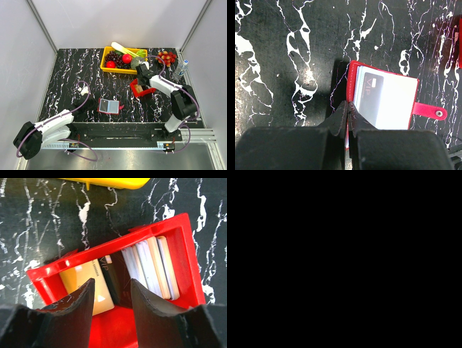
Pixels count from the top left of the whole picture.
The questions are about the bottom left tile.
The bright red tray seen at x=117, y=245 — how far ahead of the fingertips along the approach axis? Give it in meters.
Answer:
About 0.013 m.
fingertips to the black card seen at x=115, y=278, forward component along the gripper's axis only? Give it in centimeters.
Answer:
About 2.9 cm.
